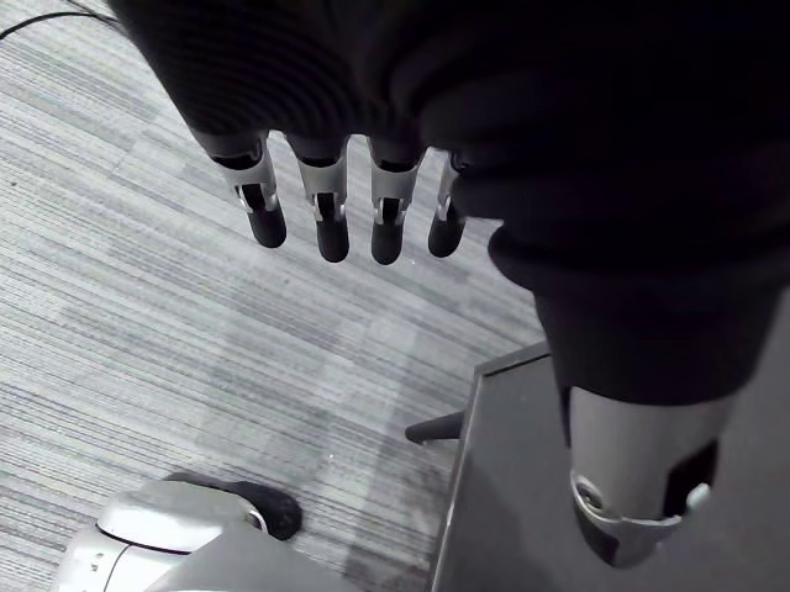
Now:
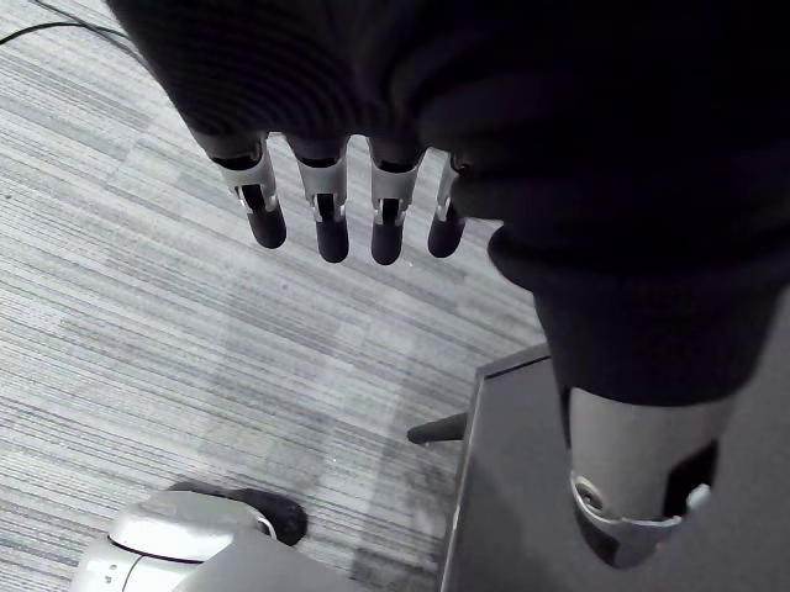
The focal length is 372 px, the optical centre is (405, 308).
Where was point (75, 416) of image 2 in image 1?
[74, 403]
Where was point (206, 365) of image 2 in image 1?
[206, 357]
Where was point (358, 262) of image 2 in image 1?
[360, 258]
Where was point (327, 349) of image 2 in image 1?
[328, 345]
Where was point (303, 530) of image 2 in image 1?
[297, 525]
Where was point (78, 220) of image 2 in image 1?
[82, 208]
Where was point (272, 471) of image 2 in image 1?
[268, 465]
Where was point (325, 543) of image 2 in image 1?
[319, 538]
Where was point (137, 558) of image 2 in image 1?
[124, 547]
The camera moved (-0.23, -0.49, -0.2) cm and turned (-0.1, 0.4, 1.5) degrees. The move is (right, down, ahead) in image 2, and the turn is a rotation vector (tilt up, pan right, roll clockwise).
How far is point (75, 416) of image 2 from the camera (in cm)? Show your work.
Match in image 1: (74, 403)
Lens distortion: small
Corrected for the turn = (74, 403) rotated by (0.1, -0.4, -1.5) degrees = (72, 412)
Disparity in y = 412 - 416 = -4 px, too small to triangulate
Estimated depth ~ 49.6 cm
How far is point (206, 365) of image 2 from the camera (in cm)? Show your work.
Match in image 1: (206, 357)
Lens distortion: small
Corrected for the turn = (206, 357) rotated by (0.1, -0.4, -1.5) degrees = (204, 362)
Disparity in y = 362 - 365 = -3 px, too small to triangulate
Estimated depth ~ 56.9 cm
